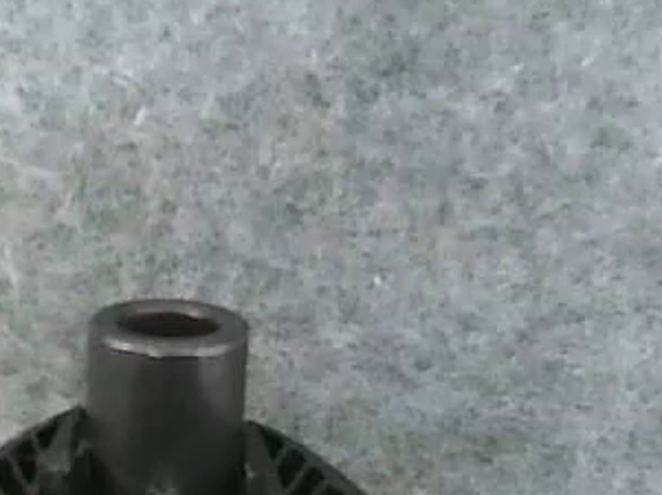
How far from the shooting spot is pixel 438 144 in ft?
0.475

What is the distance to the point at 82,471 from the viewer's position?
0.115m

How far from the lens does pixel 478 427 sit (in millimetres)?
142

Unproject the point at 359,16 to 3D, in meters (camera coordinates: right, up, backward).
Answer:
(0.004, 0.033, -0.145)

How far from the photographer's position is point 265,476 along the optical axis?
116 millimetres

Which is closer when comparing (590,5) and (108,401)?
(108,401)

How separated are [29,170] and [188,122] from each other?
0.024 m

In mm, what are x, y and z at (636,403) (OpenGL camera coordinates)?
(42, -22, -144)

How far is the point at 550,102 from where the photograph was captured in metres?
0.147

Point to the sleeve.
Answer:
[166,386]

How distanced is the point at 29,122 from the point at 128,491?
0.188 feet

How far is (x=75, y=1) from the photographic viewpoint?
0.142 metres

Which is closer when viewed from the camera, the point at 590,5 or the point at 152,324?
the point at 152,324

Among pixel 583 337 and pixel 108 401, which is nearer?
pixel 108 401

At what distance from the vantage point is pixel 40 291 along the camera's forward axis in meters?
0.139

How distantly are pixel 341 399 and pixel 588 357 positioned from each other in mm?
35

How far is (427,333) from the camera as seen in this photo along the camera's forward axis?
0.143m

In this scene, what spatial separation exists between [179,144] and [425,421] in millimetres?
53
